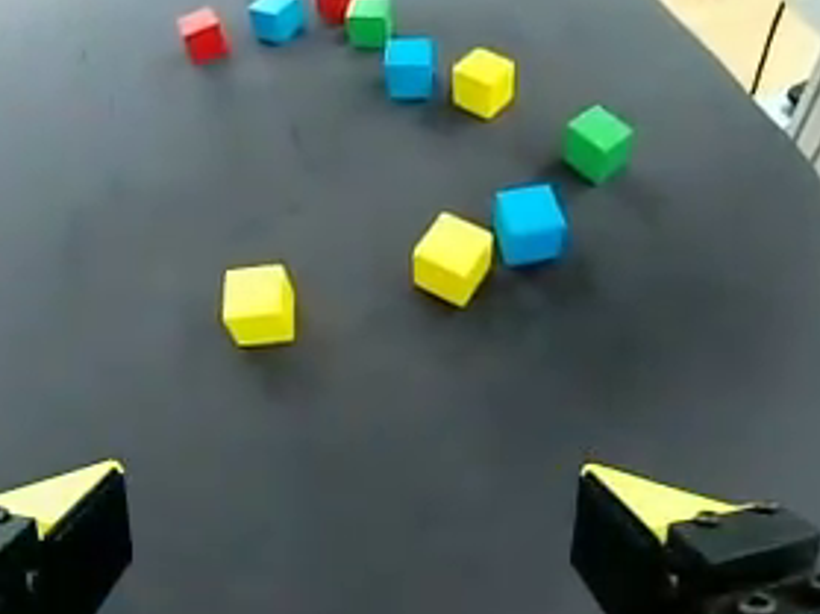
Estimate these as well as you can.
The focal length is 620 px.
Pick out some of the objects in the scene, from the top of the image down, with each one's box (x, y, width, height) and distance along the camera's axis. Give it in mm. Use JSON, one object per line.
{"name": "red cube", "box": [176, 9, 53, 56], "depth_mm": 461}
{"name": "blue cube", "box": [385, 38, 50, 62], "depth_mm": 396}
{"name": "yellow cube", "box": [453, 47, 61, 73], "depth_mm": 376}
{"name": "green cube", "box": [564, 106, 71, 79], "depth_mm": 334}
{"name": "blue cube", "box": [491, 185, 76, 82], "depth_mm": 308}
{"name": "yellow cube", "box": [411, 214, 83, 94], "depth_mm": 302}
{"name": "yellow cube", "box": [220, 264, 77, 83], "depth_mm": 301}

